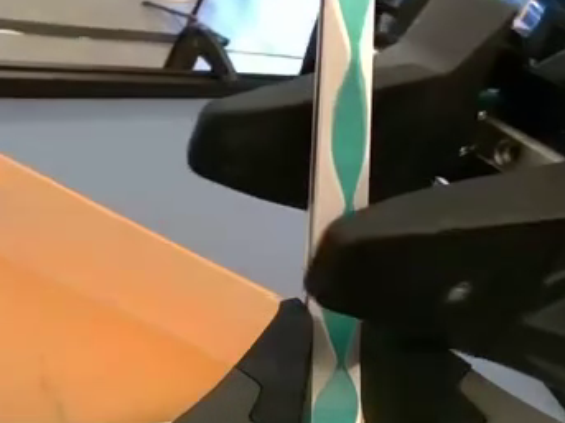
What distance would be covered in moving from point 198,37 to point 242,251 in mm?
242

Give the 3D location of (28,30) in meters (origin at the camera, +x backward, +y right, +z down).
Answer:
(-1.840, -0.873, -0.622)

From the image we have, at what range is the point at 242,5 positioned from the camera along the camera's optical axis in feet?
9.52

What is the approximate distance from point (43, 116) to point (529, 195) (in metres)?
0.39

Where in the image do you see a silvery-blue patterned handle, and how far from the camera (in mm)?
(338, 124), 85 mm

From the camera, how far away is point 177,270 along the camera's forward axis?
298 millimetres

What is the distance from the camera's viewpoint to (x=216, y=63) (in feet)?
1.72

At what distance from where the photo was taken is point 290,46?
2861 mm

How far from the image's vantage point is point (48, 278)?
1.008 ft

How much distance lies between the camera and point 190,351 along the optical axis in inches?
12.79

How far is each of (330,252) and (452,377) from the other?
24 mm

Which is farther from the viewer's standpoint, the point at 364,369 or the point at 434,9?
the point at 434,9

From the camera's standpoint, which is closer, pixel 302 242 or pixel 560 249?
pixel 560 249

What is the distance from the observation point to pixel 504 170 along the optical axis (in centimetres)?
12.9

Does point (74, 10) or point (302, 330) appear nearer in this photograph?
point (302, 330)

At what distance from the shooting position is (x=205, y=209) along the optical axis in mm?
421

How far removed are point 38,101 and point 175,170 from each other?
114 mm

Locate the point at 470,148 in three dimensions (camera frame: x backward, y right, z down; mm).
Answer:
(-128, 45, -15)
